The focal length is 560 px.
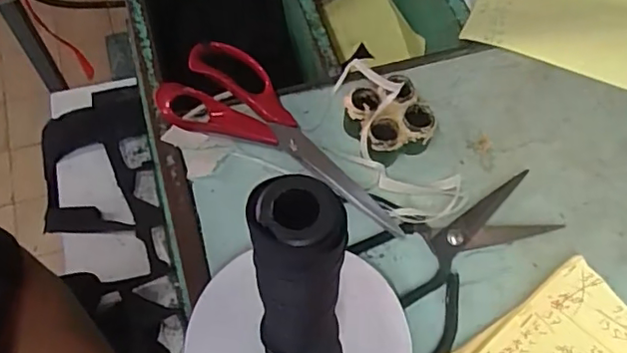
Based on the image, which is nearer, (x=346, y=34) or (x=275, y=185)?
(x=275, y=185)

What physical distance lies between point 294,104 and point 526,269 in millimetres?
213

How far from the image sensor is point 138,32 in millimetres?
484

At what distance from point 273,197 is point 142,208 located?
0.56 meters

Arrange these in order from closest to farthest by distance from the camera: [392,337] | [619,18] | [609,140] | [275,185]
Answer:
[275,185]
[392,337]
[609,140]
[619,18]

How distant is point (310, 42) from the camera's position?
528mm

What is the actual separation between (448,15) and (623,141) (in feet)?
0.64

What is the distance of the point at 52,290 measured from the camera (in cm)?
42.6

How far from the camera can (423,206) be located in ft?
1.31

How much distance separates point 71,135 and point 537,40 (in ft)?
2.09

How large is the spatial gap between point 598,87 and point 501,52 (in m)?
0.08

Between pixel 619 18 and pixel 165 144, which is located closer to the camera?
pixel 165 144

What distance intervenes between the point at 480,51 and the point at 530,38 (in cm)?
5.3

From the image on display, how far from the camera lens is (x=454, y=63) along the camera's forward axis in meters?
0.46

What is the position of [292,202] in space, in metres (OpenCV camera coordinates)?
(-0.008, 0.010, 0.205)

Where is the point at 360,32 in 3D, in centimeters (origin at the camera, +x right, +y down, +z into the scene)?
(6.0, -18.1, 70.8)

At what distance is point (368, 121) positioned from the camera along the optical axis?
0.40 m

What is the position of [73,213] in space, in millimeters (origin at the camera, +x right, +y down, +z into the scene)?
(-314, 49, 737)

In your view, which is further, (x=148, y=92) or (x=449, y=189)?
(x=148, y=92)

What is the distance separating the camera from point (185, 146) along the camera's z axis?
42.3 centimetres

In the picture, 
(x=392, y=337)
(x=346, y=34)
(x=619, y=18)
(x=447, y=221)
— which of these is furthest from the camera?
(x=346, y=34)

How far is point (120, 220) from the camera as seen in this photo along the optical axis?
740 mm

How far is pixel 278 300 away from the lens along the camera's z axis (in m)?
0.24
